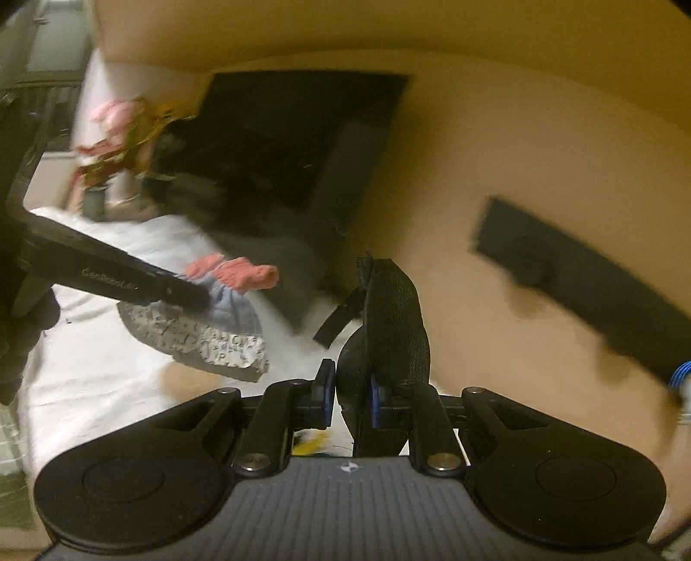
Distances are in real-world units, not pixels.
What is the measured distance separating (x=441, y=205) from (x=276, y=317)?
0.326 meters

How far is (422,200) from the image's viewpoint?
479 mm

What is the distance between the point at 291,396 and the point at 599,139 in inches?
17.08

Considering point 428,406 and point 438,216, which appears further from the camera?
point 438,216

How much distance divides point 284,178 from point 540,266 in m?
0.426

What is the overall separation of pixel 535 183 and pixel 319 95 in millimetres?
372

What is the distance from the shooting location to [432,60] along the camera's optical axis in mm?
411

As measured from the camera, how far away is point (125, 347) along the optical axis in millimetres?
378

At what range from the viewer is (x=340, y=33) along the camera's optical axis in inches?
17.03

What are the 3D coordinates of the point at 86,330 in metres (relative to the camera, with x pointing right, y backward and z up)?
(-0.410, -0.360, -0.066)

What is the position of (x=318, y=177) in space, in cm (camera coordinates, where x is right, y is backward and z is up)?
(-5.3, -47.6, 17.1)

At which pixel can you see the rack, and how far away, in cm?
(583,276), 32.0 cm

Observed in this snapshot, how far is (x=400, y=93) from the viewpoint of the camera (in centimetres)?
38.4

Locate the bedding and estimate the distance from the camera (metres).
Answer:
(108,380), 0.319 metres

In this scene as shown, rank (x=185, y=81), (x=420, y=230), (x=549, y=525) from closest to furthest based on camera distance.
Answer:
1. (x=549, y=525)
2. (x=420, y=230)
3. (x=185, y=81)

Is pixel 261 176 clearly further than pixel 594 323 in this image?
Yes

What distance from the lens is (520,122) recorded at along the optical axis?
34.8cm

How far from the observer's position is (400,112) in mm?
470

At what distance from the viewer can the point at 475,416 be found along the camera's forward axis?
0.073 metres
